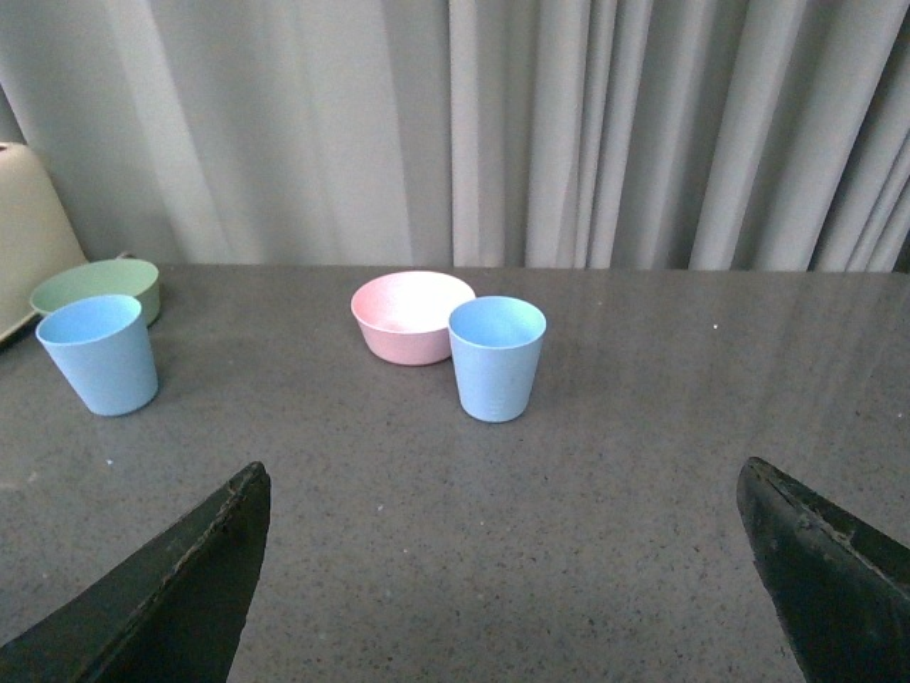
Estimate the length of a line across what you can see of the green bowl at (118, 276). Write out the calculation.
Physical span ≈ 12.0 cm
Opposite edges: (43, 282), (158, 293)
Apparent span = √((158 − 43)² + (293 − 282)²) = 116 px
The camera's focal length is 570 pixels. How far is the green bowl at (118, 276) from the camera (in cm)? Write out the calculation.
Depth = focal length × physical span ÷ apparent span = 570 × 12.0 ÷ 116 = 59.0 cm
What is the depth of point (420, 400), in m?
0.492
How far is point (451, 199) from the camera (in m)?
0.684
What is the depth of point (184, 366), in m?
0.537
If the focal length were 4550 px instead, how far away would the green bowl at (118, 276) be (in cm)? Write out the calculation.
Depth = focal length × physical span ÷ apparent span = 4550 × 12.0 ÷ 116 = 470.7 cm
